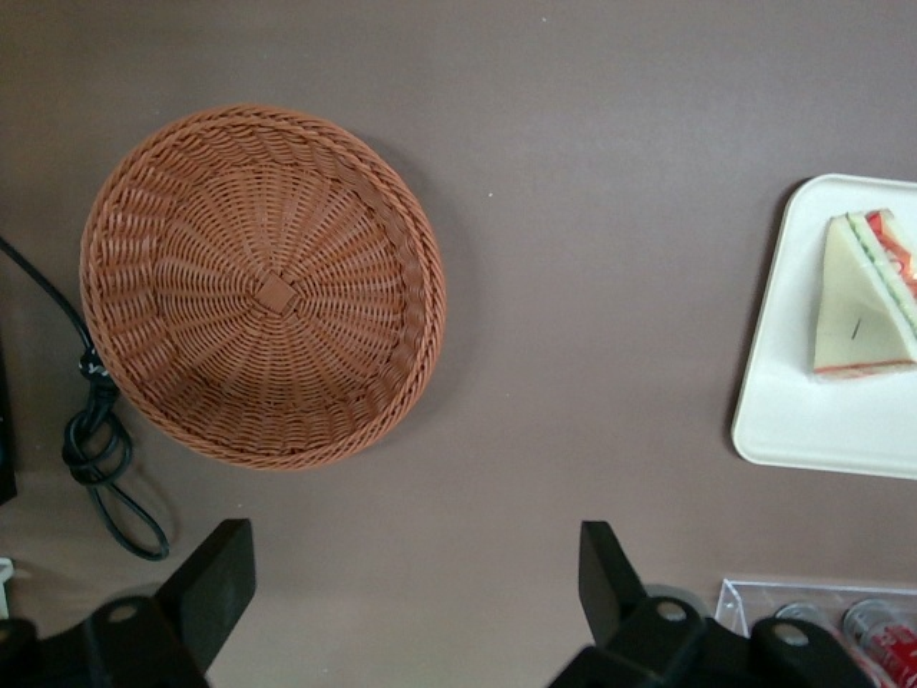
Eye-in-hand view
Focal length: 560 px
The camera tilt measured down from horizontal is 77 deg.
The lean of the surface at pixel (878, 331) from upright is 3 deg.
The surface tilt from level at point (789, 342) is 1 deg.
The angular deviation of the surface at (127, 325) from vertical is 31 deg.
